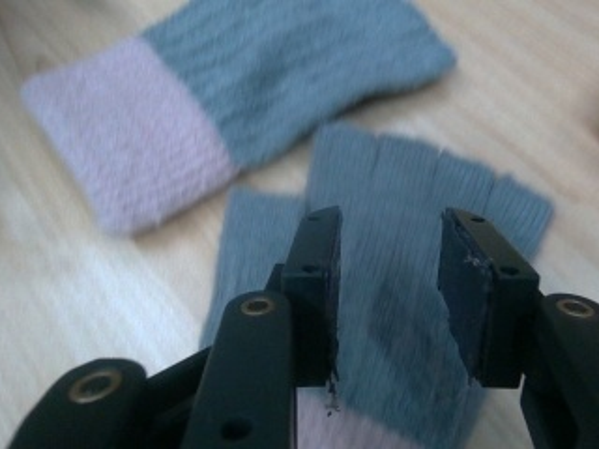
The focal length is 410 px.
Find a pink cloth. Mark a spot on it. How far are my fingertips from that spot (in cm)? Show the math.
Where the fingertips would meet: pixel (383, 247), depth ≈ 11.2 cm
Pink cloth: pixel (135, 139), depth ≈ 15.0 cm
Forward = object depth - fingertip depth = 15.0 - 11.2 = 3.8 cm
Right of the fingertips ≈ -8.9 cm
Down from the fingertips ≈ -3.8 cm
Total distance = √(forward² + right² + down²) = √(3.8² + (-8.9)² + (-3.8)²) = 10.4 cm
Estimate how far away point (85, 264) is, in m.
0.153
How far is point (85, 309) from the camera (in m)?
0.147
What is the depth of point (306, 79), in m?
0.167
